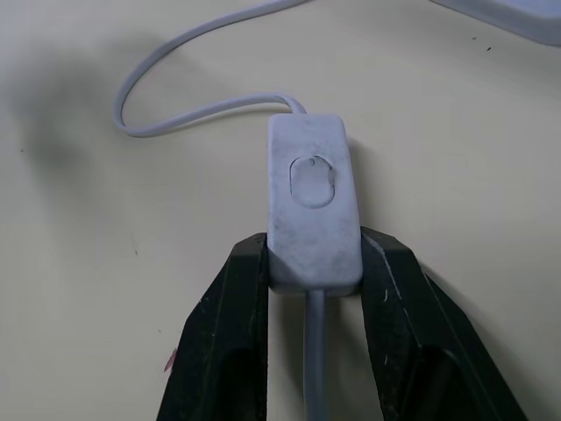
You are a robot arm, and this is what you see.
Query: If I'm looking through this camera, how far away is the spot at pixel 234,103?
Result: 15.7 centimeters
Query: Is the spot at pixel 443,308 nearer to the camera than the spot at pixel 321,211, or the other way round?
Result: the spot at pixel 443,308
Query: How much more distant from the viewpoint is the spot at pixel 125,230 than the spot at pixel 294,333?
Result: 4.5 centimeters
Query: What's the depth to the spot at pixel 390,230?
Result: 10.8 centimeters
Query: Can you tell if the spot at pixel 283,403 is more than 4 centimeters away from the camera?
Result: yes
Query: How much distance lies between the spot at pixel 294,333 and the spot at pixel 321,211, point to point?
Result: 3.8 centimeters
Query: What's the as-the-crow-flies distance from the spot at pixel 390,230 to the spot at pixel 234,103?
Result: 9.1 centimeters
